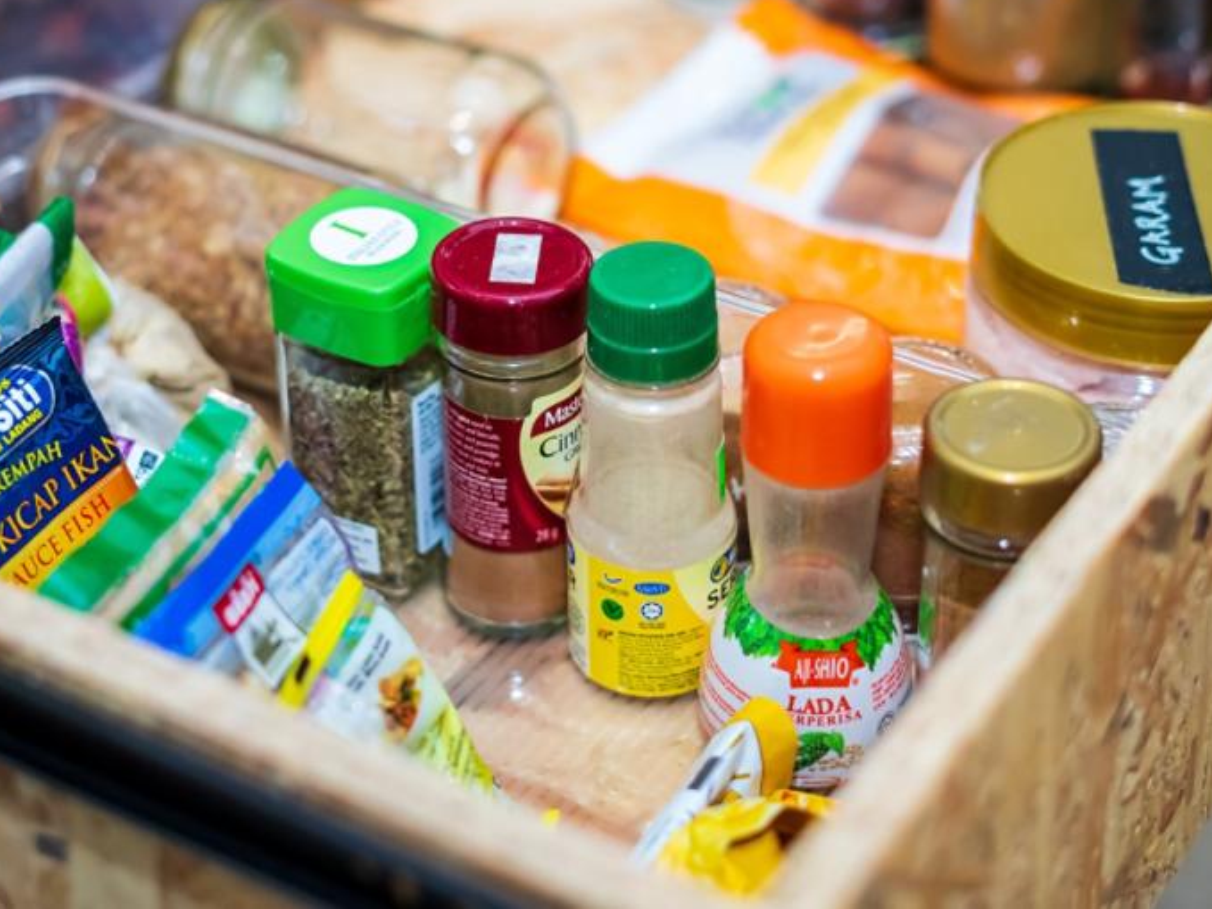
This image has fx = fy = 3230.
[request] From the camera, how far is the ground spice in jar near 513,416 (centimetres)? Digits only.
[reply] 78.7
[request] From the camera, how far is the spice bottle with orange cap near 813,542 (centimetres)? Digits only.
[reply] 76.4
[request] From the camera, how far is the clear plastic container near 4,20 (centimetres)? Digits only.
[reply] 107.1
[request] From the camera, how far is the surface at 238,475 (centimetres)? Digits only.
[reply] 73.6
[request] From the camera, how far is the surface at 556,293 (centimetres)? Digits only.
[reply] 76.3
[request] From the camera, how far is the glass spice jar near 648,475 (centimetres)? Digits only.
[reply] 77.7
